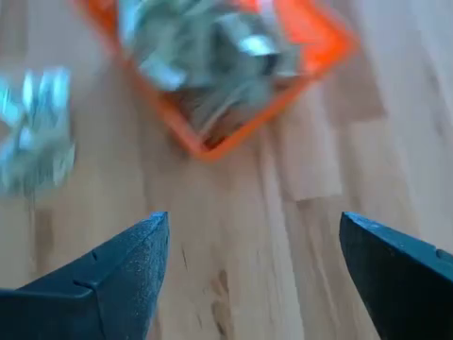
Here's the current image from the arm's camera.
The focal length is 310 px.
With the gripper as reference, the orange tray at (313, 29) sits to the right.
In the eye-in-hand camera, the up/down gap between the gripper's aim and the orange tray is 7.0 cm up.
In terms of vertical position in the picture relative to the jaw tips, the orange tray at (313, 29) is further up.
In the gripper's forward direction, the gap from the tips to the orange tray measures 10.2 cm.
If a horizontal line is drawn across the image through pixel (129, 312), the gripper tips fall above it.
